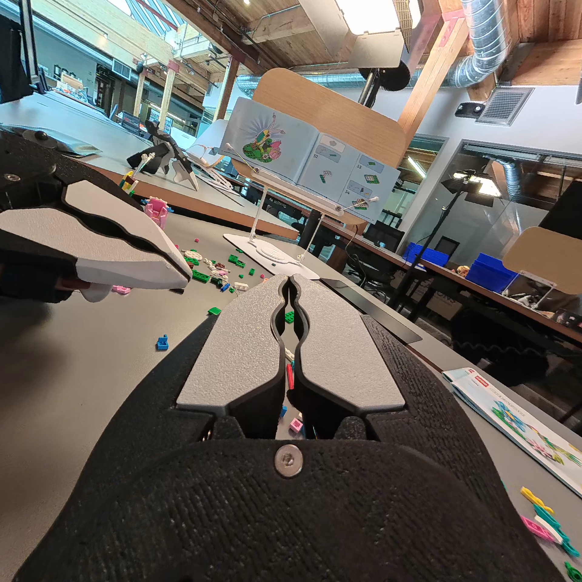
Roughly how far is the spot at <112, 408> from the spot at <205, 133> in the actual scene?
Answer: Around 1317 mm, point to point.
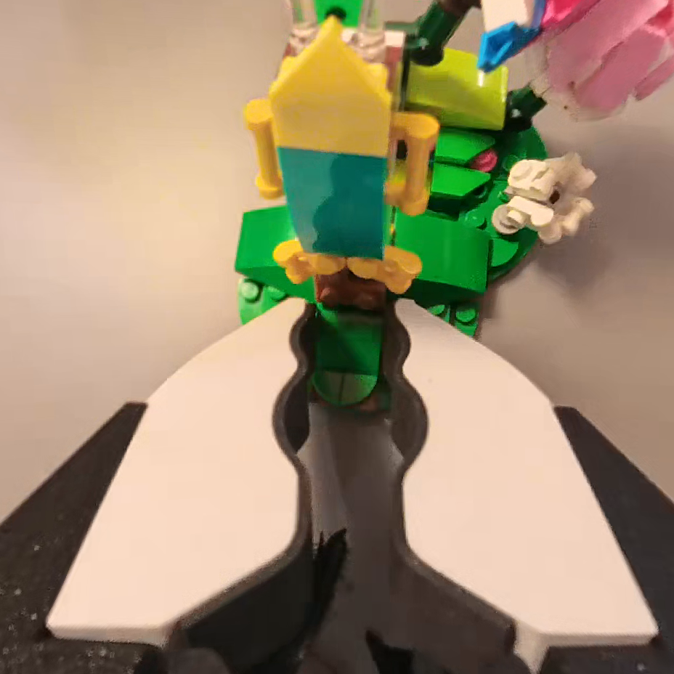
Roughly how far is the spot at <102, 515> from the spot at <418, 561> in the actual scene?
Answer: Around 41 mm, point to point.
